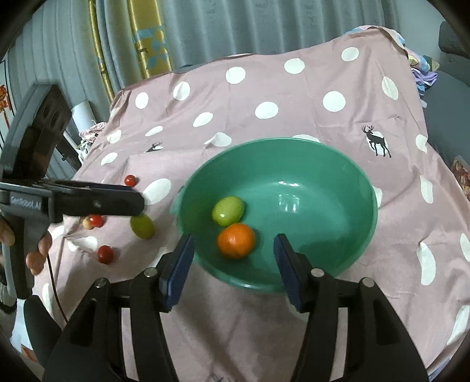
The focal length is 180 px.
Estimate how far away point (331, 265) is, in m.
0.165
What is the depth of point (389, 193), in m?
0.235
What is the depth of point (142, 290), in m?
0.065
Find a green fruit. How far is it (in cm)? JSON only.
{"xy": [228, 211], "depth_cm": 22.8}
